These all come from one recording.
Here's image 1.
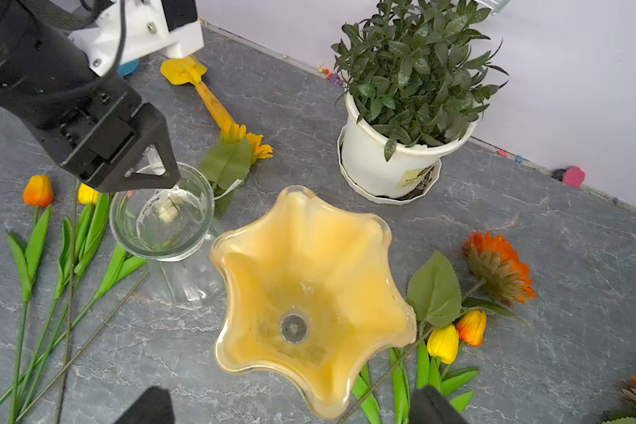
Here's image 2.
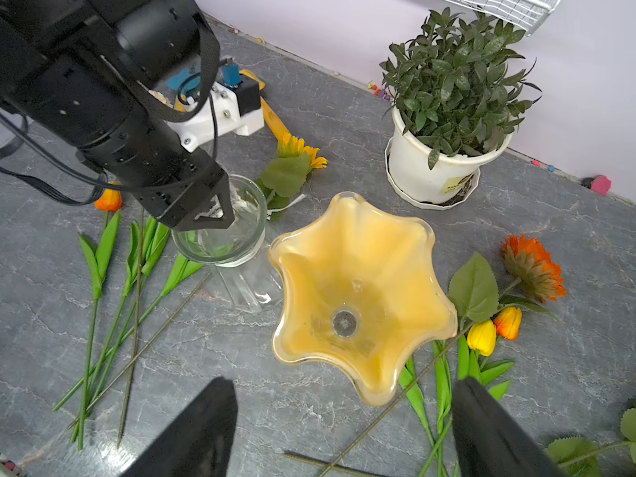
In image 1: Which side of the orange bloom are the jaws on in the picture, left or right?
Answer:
Left
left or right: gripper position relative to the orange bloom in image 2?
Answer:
Left
